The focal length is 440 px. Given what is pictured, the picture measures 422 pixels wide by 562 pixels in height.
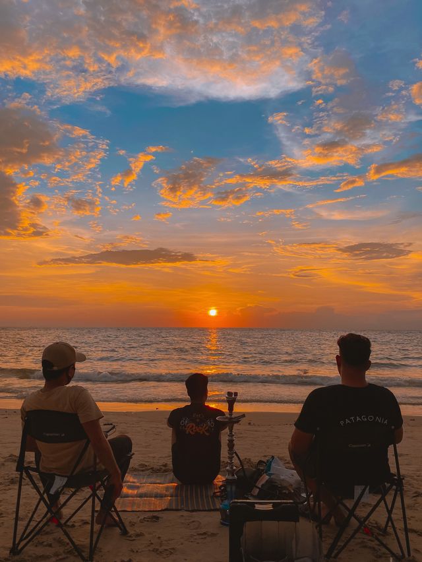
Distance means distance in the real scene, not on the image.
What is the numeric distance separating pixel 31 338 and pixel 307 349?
4471 cm

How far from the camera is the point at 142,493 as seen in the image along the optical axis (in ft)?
16.2

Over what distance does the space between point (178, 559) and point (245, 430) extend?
584cm

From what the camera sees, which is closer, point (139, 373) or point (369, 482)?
point (369, 482)

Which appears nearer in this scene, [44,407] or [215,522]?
[44,407]

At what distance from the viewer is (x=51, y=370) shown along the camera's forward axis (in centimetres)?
340

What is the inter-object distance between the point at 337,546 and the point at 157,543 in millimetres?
1516

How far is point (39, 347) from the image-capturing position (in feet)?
152

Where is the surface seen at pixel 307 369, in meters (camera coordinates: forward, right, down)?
(27.70, 6.13, 5.58)

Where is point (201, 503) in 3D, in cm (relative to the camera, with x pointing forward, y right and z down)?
(458, -10, 233)

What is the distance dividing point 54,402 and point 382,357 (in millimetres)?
37743

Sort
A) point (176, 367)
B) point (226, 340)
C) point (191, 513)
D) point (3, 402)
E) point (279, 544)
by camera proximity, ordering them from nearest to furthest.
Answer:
point (279, 544) → point (191, 513) → point (3, 402) → point (176, 367) → point (226, 340)

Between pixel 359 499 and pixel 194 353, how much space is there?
37.3 m

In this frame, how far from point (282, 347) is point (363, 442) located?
45.4 meters

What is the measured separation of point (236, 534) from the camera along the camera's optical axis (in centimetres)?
282

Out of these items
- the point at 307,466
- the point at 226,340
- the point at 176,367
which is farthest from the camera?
the point at 226,340

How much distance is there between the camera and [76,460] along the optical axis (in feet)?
11.4

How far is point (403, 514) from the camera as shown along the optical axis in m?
3.32

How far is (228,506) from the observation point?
4082 millimetres

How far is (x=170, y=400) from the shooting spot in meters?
14.9

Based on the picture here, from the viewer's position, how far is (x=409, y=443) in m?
8.02

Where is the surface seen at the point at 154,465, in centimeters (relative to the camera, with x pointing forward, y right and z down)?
(623, -80, 263)

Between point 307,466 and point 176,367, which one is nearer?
point 307,466
